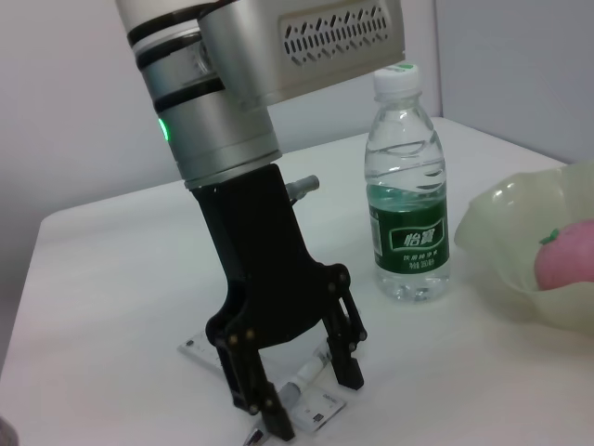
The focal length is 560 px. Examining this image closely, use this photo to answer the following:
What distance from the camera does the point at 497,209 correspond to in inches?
18.43

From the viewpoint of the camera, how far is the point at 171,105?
0.26 metres

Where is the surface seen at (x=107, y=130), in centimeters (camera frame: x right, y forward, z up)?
(-26.3, 76.0, 12.7)

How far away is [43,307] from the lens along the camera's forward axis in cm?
53.0

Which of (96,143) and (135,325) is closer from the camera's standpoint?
(135,325)

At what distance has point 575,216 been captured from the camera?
0.48 metres

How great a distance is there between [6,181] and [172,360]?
0.45 meters

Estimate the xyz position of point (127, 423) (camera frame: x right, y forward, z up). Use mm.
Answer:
(-115, 373, -130)

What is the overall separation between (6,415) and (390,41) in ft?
1.18

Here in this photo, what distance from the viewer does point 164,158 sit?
807 millimetres

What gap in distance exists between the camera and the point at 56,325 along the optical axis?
0.50 m

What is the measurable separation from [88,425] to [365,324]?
0.20m

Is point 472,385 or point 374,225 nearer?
point 472,385

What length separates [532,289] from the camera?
16.28 inches

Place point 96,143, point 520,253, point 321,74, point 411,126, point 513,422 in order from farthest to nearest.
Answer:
point 96,143 → point 520,253 → point 411,126 → point 513,422 → point 321,74

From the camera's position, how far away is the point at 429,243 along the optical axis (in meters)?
0.42

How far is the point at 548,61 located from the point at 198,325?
0.47m
